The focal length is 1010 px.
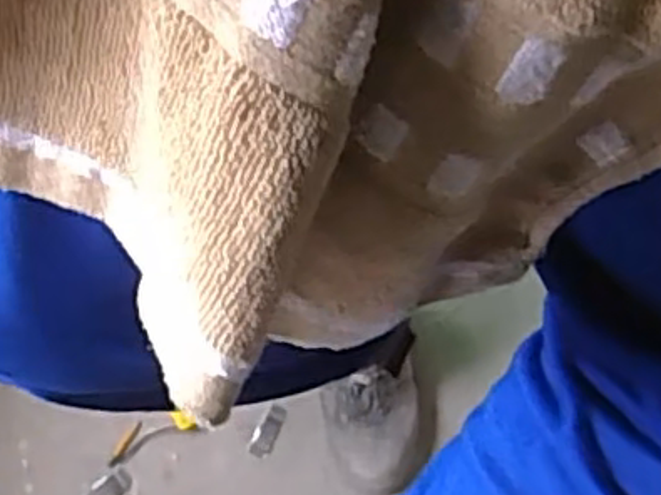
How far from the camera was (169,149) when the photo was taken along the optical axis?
19.6 cm

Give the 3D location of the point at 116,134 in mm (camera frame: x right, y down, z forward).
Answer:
(-48, -25, 221)

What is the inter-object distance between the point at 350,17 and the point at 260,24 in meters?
0.02

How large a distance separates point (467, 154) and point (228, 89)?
0.06 metres

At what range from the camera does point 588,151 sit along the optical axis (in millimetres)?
254

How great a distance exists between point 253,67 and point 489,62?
0.05 metres

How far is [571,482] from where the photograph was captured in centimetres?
31.2

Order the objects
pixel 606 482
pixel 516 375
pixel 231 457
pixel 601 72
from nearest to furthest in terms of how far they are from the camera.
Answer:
pixel 601 72
pixel 606 482
pixel 516 375
pixel 231 457

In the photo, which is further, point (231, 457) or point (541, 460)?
point (231, 457)

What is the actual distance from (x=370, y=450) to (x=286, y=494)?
0.417 ft

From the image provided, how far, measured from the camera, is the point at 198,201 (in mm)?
196

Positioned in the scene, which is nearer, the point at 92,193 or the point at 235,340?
the point at 235,340

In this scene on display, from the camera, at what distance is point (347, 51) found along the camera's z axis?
17.9 centimetres

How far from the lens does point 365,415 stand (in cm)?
131.3

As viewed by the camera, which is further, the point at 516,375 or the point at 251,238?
the point at 516,375

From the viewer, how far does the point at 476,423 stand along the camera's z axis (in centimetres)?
35.2

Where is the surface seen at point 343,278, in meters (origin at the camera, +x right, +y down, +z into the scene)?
(0.003, 0.008, 0.251)

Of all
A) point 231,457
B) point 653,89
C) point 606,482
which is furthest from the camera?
point 231,457

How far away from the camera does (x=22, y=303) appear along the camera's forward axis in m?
0.32

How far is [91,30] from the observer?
20.7cm

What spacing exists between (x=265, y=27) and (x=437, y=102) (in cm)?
4.4

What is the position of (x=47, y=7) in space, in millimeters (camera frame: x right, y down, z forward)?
(-59, -50, 206)
